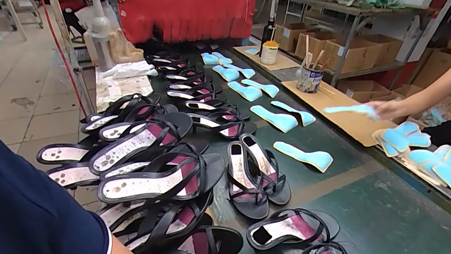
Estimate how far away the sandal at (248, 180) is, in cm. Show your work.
Edge pixels: (236, 140), (252, 219)
True span ≈ 21.9 cm
Apparent span = sqrt((252 - 236)^2 + (219 - 140)^2) = 81 px
Focal length ≈ 220 px
Distance from the camera = focal length * true span / apparent span = 220 * 21.9 / 81 = 59.5 cm
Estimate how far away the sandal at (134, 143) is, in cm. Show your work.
Edge pixels: (89, 161), (190, 117)
True span ≈ 25.8 cm
Apparent span = sqrt((190 - 89)^2 + (161 - 117)^2) = 110 px
Distance from the camera = focal length * true span / apparent span = 220 * 25.8 / 110 = 51.6 cm
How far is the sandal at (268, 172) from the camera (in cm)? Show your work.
Edge pixels: (249, 133), (284, 204)
True span ≈ 23.3 cm
Apparent span = sqrt((284 - 249)^2 + (204 - 133)^2) = 79 px
Distance from the camera = focal length * true span / apparent span = 220 * 23.3 / 79 = 64.9 cm
